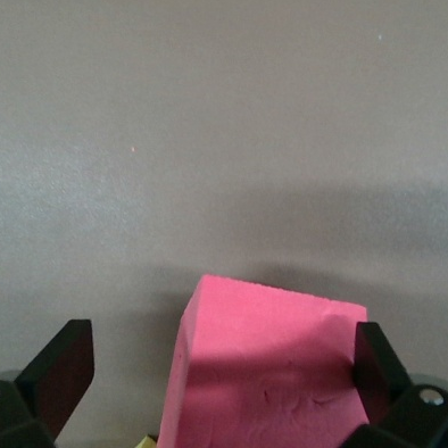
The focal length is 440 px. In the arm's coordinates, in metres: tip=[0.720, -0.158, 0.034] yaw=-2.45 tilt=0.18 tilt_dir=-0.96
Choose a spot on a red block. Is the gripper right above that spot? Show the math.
Red block: pixel (263, 368)
Spot straight below the gripper: (222, 346)
Offset right in the image ≈ 0.014 m
Offset up in the image ≈ -0.001 m
Image right, in the arm's axes = (cos(yaw), sin(yaw)) = (cos(-2.45), sin(-2.45)) = (-0.770, -0.638)
Image up, in the arm's axes = (-sin(yaw), cos(yaw)) = (0.638, -0.770)
Move = offset right × image right + offset up × image up = 0.014 × (-0.770, -0.638) + (-0.001) × (0.638, -0.770) = (-0.011, -0.008) m
Goal = tip + move = (0.720, -0.158) + (-0.011, -0.008) = (0.709, -0.166) m
Length of the move = √((-0.011)² + (-0.008)²) = 0.014 m
Lined up (within 0.02 m)? 0.014 < 0.02, so yes
